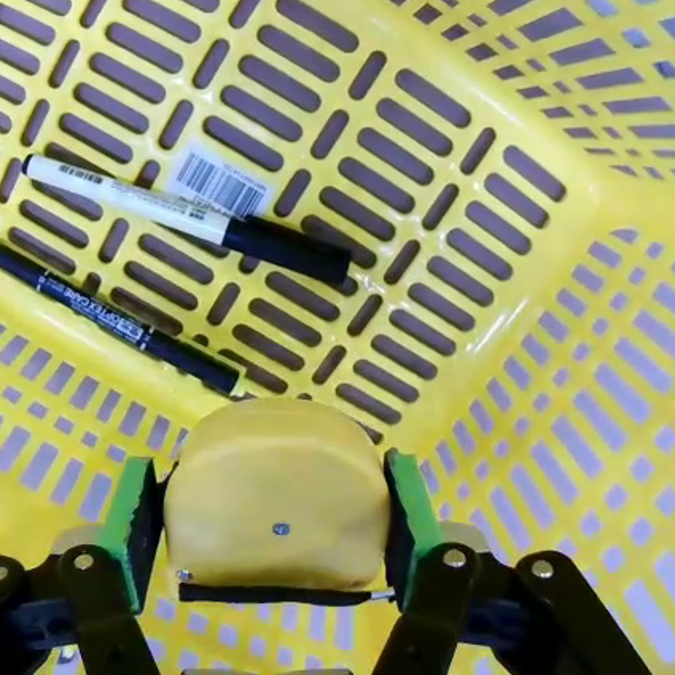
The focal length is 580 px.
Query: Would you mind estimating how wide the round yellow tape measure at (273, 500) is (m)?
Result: around 0.049 m
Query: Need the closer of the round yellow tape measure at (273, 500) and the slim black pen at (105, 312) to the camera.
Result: the round yellow tape measure
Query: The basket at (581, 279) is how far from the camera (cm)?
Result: around 20.9 cm
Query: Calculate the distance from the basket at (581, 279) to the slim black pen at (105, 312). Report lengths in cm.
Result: around 19.7 cm
